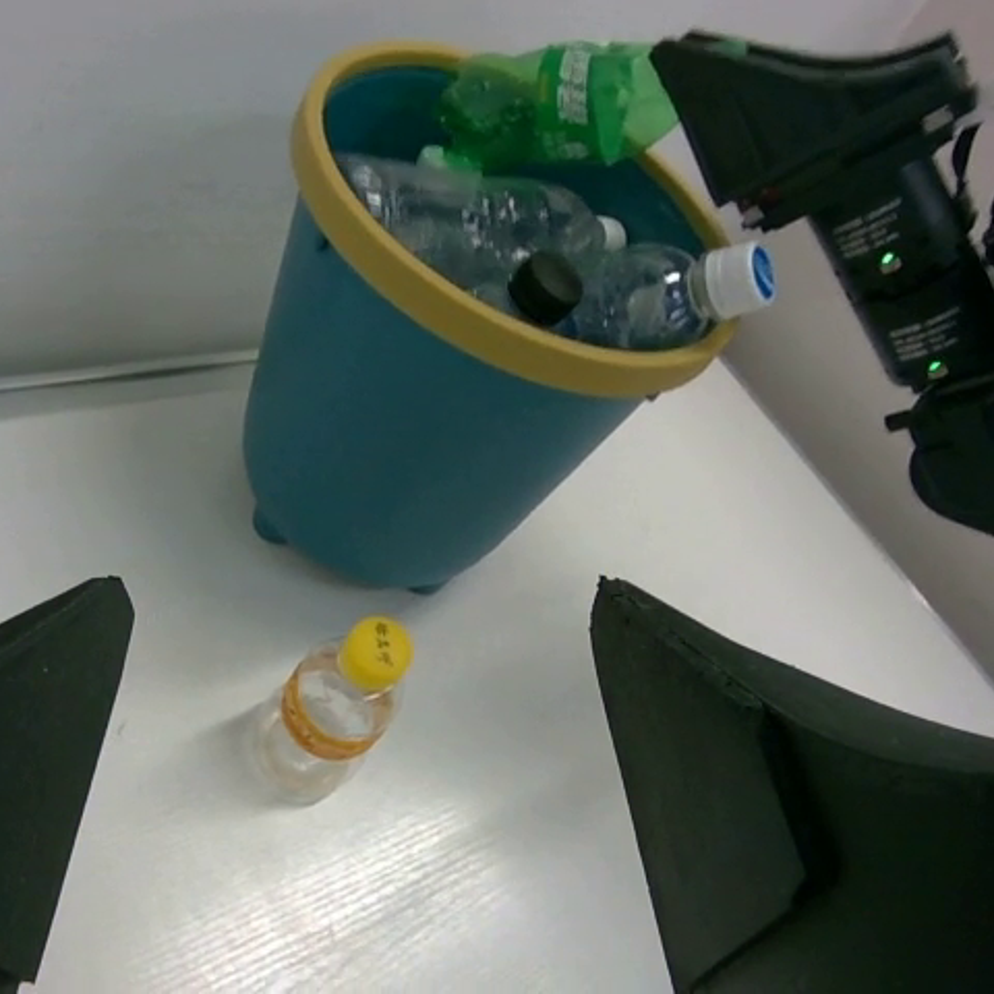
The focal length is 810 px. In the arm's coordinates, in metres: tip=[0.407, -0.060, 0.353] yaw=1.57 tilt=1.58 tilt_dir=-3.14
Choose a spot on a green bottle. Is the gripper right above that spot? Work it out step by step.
Green bottle: pixel (558, 102)
Spot straight below the gripper: (170, 968)
Gap right in the picture ≈ 0.117 m
Gap up in the picture ≈ 0.364 m
Picture right, in the arm's axes = (cos(yaw), sin(yaw)) = (cos(1.57), sin(1.57)) = (0.001, 1.000)
Picture up, in the arm's axes = (-sin(yaw), cos(yaw)) = (-1.000, 0.001)
Move = gap right · picture right + gap up · picture up = 0.117 · (0.001, 1.000) + 0.364 · (-1.000, 0.001) = (-0.364, 0.117) m
Target = tip + move = (0.407, -0.060) + (-0.364, 0.117) = (0.043, 0.057) m
Length of the move = √((-0.364)² + 0.117²) = 0.382 m
Lined up (within 0.02 m)? 0.382 ≥ 0.02, so no
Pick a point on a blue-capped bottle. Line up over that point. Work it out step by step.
Blue-capped bottle: pixel (655, 299)
Spot straight below the gripper: (170, 968)
Gap right in the picture ≈ 0.155 m
Gap up in the picture ≈ 0.229 m
Picture right, in the arm's axes = (cos(yaw), sin(yaw)) = (cos(1.57), sin(1.57)) = (0.001, 1.000)
Picture up, in the arm's axes = (-sin(yaw), cos(yaw)) = (-1.000, 0.001)
Move = gap right · picture right + gap up · picture up = 0.155 · (0.001, 1.000) + 0.229 · (-1.000, 0.001) = (-0.229, 0.155) m
Target = tip + move = (0.407, -0.060) + (-0.229, 0.155) = (0.178, 0.095) m
Length of the move = √((-0.229)² + 0.155²) = 0.277 m
Lined up before the move (within 0.02 m)? 0.277 ≥ 0.02, so no
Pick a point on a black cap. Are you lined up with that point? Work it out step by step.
Black cap: pixel (543, 284)
Spot straight below the gripper: (170, 968)
Gap right in the picture ≈ 0.091 m
Gap up in the picture ≈ 0.203 m
Picture right, in the arm's axes = (cos(yaw), sin(yaw)) = (cos(1.57), sin(1.57)) = (0.001, 1.000)
Picture up, in the arm's axes = (-sin(yaw), cos(yaw)) = (-1.000, 0.001)
Move = gap right · picture right + gap up · picture up = 0.091 · (0.001, 1.000) + 0.203 · (-1.000, 0.001) = (-0.203, 0.091) m
Target = tip + move = (0.407, -0.060) + (-0.203, 0.091) = (0.204, 0.031) m
Length of the move = √((-0.203)² + 0.091²) = 0.222 m
Lined up (within 0.02 m)? 0.222 ≥ 0.02, so no
